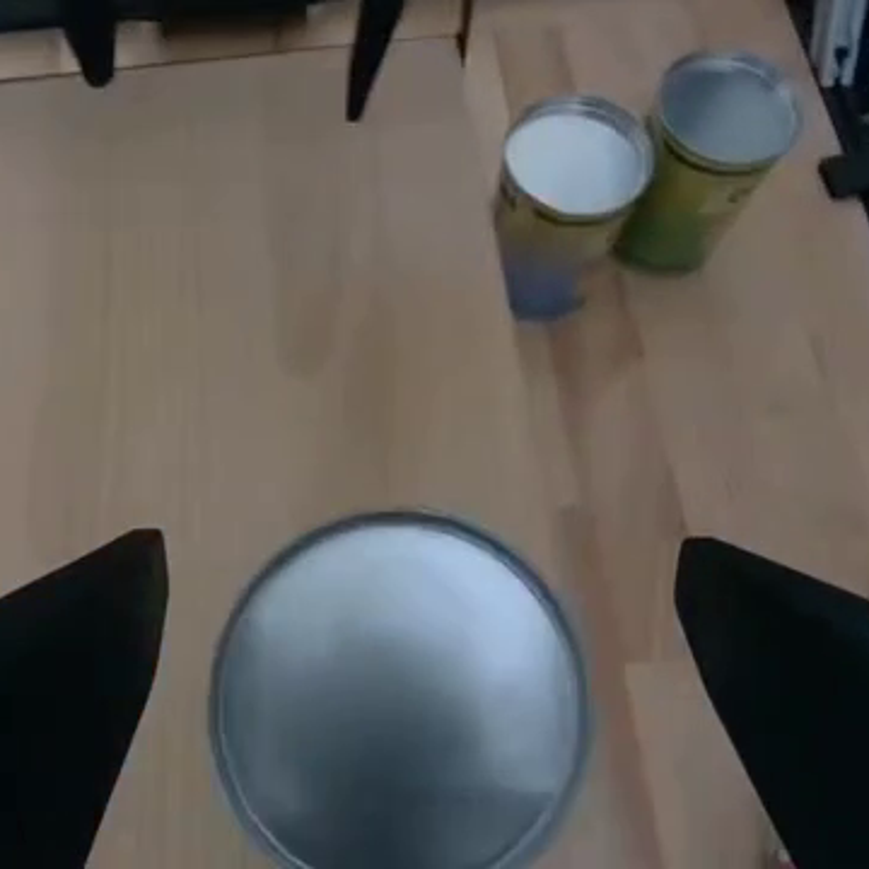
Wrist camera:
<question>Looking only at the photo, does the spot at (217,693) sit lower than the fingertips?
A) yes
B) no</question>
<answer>A</answer>
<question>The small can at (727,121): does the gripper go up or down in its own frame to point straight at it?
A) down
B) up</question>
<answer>B</answer>
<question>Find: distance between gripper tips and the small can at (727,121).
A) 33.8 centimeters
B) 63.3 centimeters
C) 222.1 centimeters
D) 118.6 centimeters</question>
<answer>A</answer>
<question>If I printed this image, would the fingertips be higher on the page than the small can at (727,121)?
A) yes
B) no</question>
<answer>B</answer>
